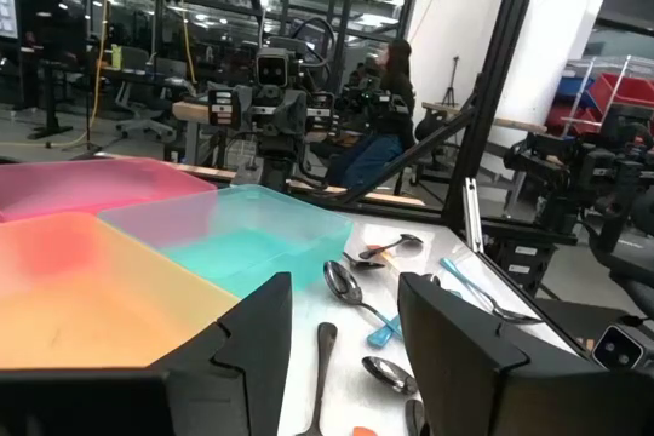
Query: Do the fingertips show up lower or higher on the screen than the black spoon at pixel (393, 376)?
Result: higher
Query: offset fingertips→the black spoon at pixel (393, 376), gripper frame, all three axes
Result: 5.8 cm to the right, 17.3 cm down and 16.2 cm forward
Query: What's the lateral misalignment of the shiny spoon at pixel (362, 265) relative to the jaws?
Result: 5.9 cm to the right
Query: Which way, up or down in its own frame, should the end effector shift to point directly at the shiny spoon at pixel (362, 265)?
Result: down
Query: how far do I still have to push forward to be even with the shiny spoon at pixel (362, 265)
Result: 37.4 cm
